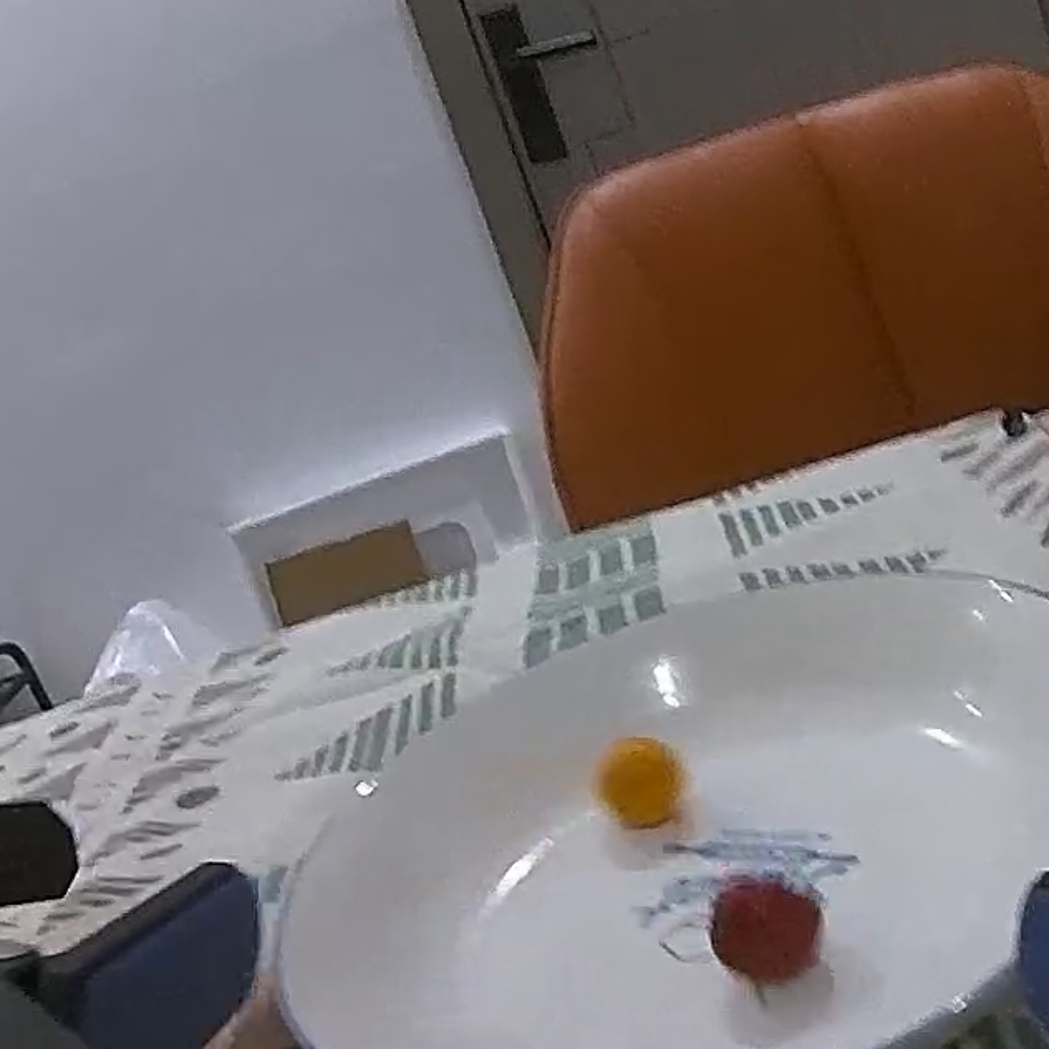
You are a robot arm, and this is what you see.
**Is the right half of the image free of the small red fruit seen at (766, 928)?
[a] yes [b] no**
[b] no

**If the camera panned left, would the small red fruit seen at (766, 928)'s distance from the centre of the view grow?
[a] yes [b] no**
[a] yes

